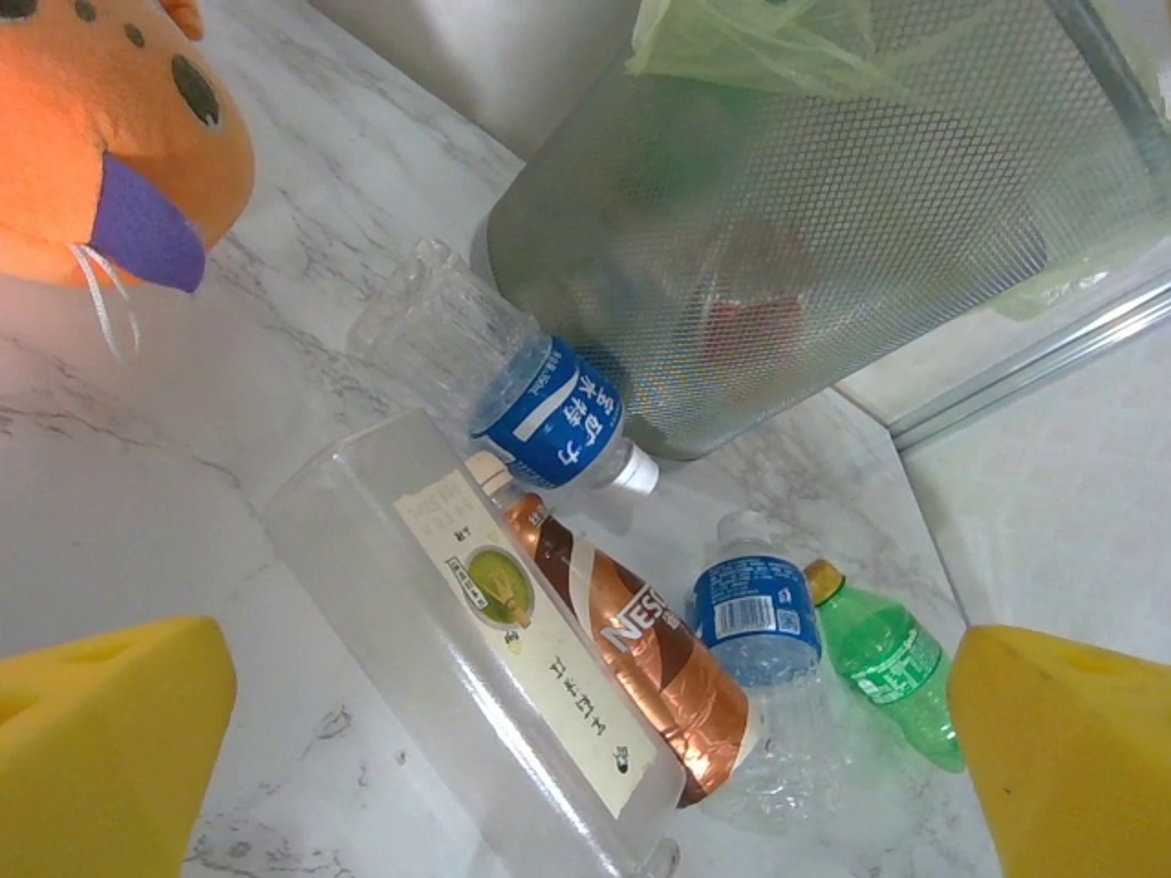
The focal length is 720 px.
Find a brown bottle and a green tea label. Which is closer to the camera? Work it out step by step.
Brown bottle: pixel (701, 712), depth ~ 27.7 cm
Green tea label: pixel (912, 663), depth ~ 45.4 cm
Comparison: 27.7 < 45.4
Closer to the camera: brown bottle
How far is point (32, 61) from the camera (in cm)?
18.1
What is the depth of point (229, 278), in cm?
30.0
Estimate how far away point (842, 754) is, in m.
0.44
